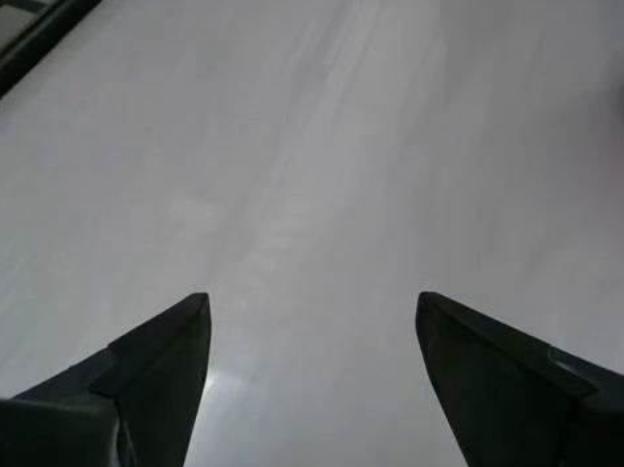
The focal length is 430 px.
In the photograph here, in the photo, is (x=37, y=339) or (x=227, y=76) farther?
(x=227, y=76)

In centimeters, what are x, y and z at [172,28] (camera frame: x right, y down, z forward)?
(-14.3, -21.1, 43.0)

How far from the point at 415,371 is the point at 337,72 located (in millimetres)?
283

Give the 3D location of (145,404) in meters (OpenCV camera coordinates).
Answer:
(-0.026, 0.027, 0.065)

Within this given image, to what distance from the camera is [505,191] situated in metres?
0.360

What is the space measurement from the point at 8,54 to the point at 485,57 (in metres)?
0.452

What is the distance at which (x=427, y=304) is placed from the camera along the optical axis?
0.105 meters

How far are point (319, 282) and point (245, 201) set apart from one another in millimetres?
86

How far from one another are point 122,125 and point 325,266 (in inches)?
8.41

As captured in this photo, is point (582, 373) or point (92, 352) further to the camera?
point (92, 352)

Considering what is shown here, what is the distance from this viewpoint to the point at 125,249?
298 millimetres

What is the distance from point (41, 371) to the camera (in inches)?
9.80

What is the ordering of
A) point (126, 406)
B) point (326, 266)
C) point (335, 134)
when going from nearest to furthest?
point (126, 406)
point (326, 266)
point (335, 134)

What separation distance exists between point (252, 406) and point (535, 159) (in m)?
0.308

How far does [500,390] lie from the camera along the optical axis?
0.076m

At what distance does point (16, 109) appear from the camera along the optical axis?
0.353m

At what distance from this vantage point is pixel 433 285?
12.23 inches

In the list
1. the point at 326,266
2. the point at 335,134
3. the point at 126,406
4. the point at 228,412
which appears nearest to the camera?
the point at 126,406

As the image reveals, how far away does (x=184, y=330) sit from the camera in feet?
0.272

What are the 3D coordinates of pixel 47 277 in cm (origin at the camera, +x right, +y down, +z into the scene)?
(-18.4, 3.0, 28.0)

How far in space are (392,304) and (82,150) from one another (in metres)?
0.274

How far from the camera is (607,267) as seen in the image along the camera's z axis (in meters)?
0.333
